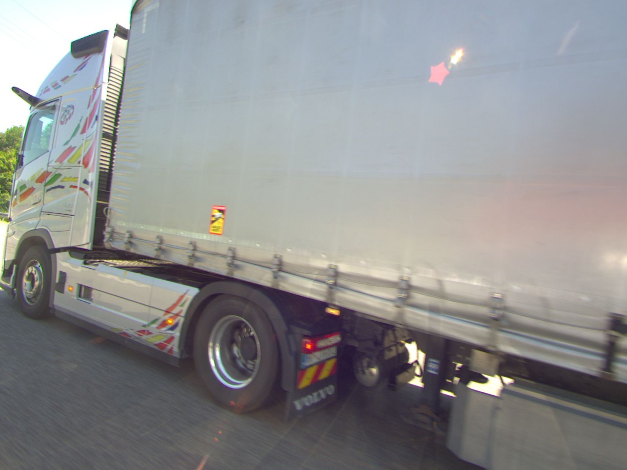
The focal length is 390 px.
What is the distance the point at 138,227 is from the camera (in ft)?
13.2

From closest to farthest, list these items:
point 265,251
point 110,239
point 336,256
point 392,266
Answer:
point 392,266 < point 336,256 < point 265,251 < point 110,239

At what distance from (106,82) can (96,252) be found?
6.56 feet

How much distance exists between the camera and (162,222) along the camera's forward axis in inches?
152

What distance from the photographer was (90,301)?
4529mm

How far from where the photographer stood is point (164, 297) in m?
3.83

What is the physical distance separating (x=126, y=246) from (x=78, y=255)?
1.52 m

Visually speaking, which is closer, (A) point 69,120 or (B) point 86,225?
(B) point 86,225

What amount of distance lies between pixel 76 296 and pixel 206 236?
2459mm

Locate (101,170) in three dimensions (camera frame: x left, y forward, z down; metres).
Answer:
(2.45, 4.63, -0.71)

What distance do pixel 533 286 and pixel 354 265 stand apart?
110 centimetres

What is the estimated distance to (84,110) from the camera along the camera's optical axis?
5.20 metres

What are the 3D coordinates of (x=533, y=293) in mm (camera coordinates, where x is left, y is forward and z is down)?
(-1166, 1991, 301)

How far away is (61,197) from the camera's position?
5193 mm

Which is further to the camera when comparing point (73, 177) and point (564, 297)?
point (73, 177)

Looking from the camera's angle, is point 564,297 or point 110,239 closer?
point 564,297

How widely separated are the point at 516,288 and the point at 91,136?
16.2 ft

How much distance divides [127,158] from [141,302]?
1576 millimetres

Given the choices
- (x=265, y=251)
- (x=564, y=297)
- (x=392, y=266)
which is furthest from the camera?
(x=265, y=251)

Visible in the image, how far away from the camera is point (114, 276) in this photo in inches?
171

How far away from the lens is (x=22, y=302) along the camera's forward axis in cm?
633

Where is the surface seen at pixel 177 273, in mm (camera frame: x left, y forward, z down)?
(1628, 4726, 455)

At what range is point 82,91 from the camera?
205 inches
